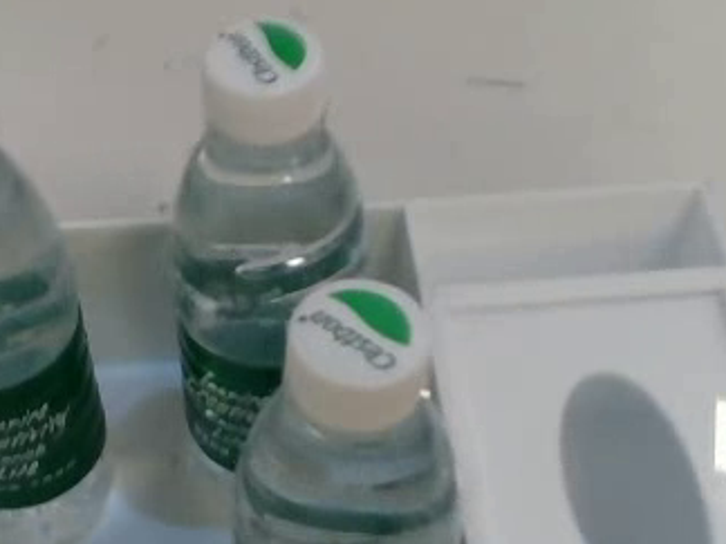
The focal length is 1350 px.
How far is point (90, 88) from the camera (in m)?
0.632
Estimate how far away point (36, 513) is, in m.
0.452
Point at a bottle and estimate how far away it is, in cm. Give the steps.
Pixel: (348, 518)
Edges: (236, 501), (455, 501)
Apparent size = 455 − 236 = 219 px
Physical size ≈ 5.4 cm
Distance = focal length × physical size / apparent size = 1350 × 5.4 / 219 = 33.3 cm
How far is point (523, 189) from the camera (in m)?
0.584
